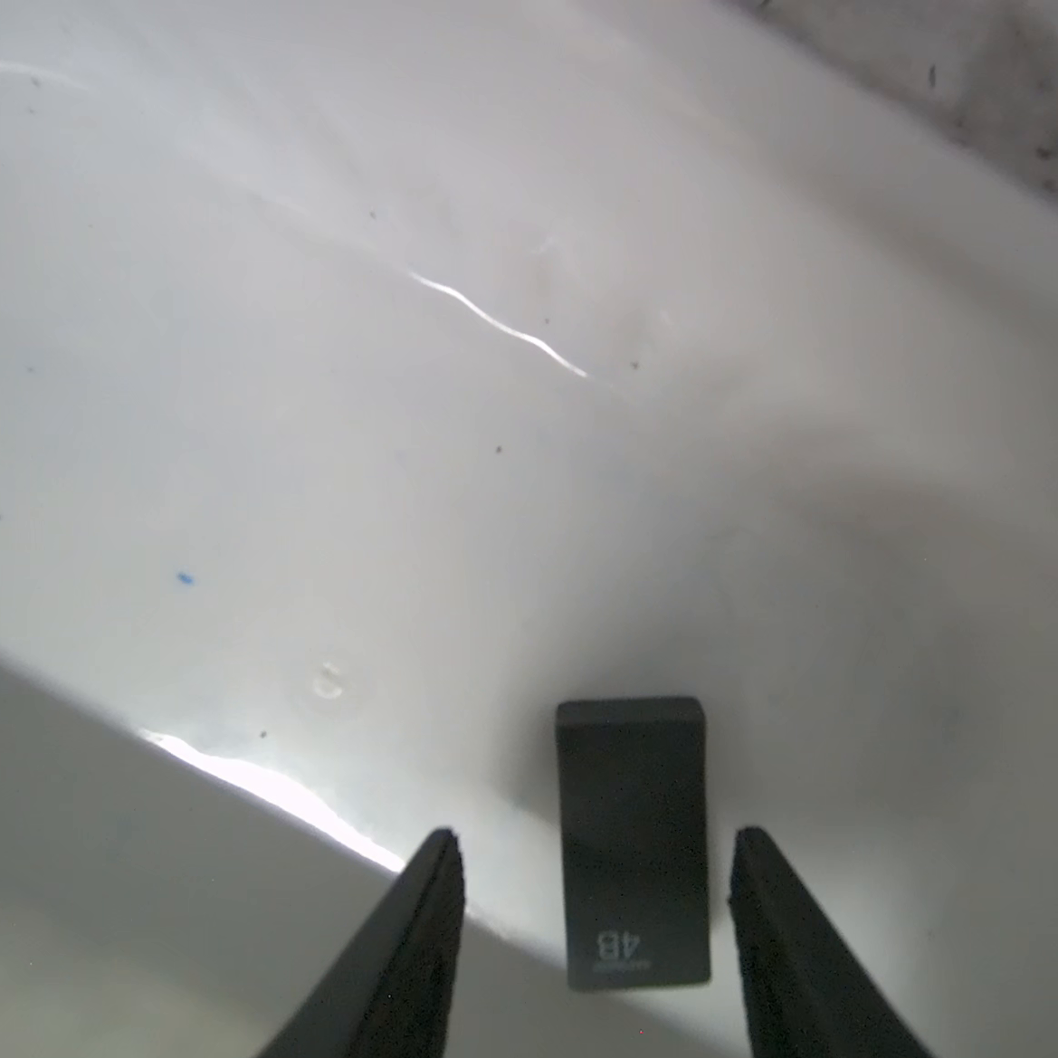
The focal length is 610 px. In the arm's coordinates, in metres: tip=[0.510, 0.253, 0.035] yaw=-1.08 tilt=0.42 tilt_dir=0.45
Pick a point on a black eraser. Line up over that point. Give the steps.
Black eraser: pixel (633, 744)
Going straight down, the gripper lands at: (604, 855)
Gap right in the picture ≈ 0.004 m
Gap up in the picture ≈ 0.018 m
Picture right, in the arm's axes = (cos(yaw), sin(yaw)) = (cos(-1.08), sin(-1.08)) = (0.471, -0.882)
Picture up, in the arm's axes = (-sin(yaw), cos(yaw)) = (0.882, 0.471)
Move = gap right × picture right + gap up × picture up = 0.004 × (0.471, -0.882) + 0.018 × (0.882, 0.471) = (0.018, 0.005) m
New position = tip + move = (0.510, 0.253) + (0.018, 0.005) = (0.528, 0.258) m
Distance to move = √(0.018² + 0.005²) = 0.019 m
Lined up before moving (within 0.02 m)? 0.019 < 0.02, so yes
